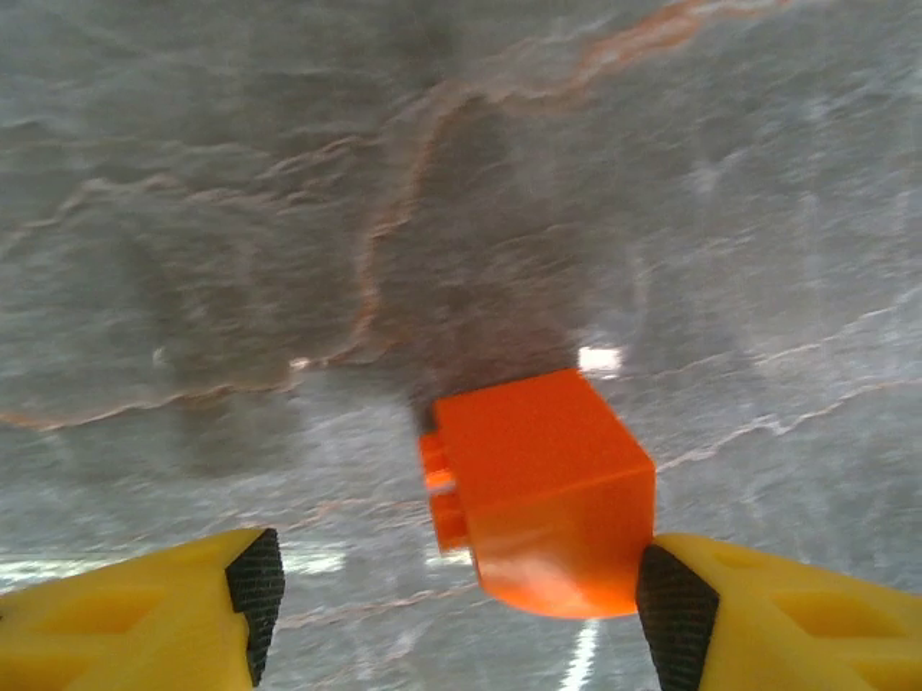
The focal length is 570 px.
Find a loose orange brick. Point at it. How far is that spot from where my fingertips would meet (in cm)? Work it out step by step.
Where the fingertips would meet: pixel (461, 556), depth ≈ 9.4 cm
Loose orange brick: pixel (540, 482), depth ≈ 8.2 cm
Forward = object depth − fingertip depth = 8.2 − 9.4 = -1.2 cm
Right of the fingertips ≈ 1.1 cm
Down from the fingertips ≈ -1.5 cm
Total distance = √(forward² + right² + down²) = √((-1.2)² + 1.1² + (-1.5)²) = 2.2 cm
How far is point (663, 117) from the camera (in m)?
0.09
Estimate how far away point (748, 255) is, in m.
0.10
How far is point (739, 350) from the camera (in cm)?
11.4
